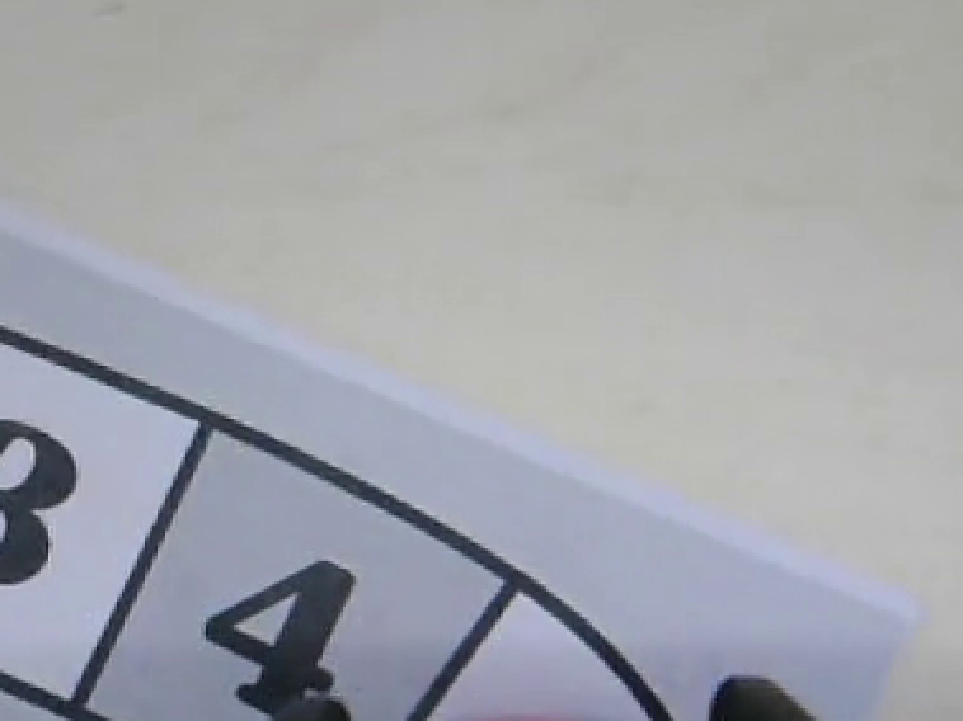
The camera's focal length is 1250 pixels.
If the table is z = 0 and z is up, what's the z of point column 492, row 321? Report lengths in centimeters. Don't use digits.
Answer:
zero centimetres
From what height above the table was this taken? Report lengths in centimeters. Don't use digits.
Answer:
eighteen centimetres
